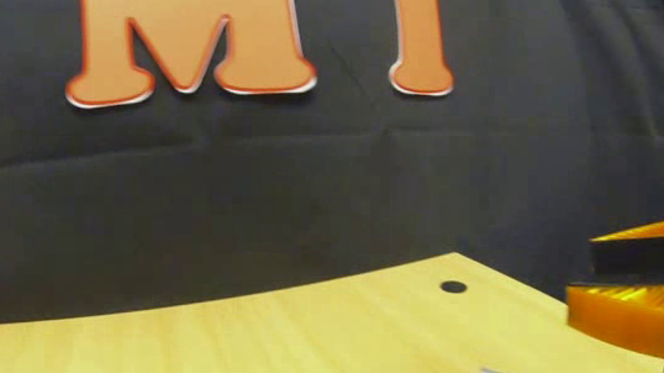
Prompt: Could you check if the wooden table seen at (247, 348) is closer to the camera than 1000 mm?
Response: Yes.

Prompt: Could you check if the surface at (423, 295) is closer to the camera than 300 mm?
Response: No.

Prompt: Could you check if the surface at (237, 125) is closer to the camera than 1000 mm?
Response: Yes.

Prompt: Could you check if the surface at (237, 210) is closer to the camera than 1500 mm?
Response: Yes.

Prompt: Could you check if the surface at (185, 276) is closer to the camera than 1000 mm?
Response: Yes.

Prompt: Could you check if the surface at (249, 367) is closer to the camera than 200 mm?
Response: No.

